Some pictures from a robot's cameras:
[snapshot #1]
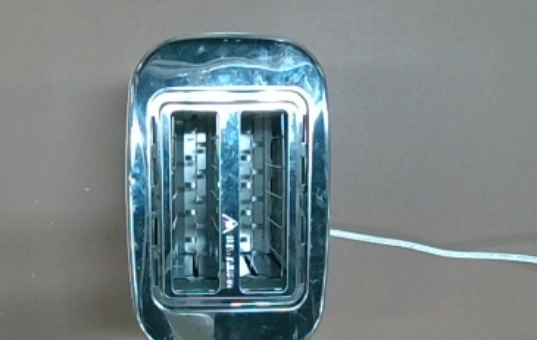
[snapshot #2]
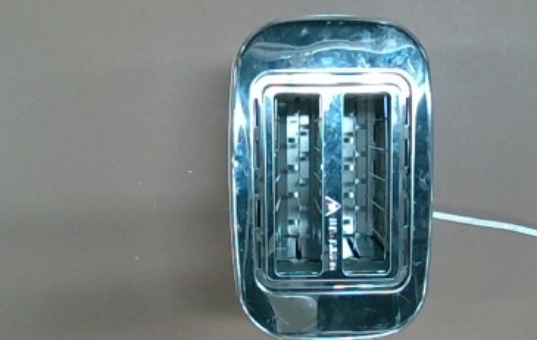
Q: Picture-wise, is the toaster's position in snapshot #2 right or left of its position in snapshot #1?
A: right
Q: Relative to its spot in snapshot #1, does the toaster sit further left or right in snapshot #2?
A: right
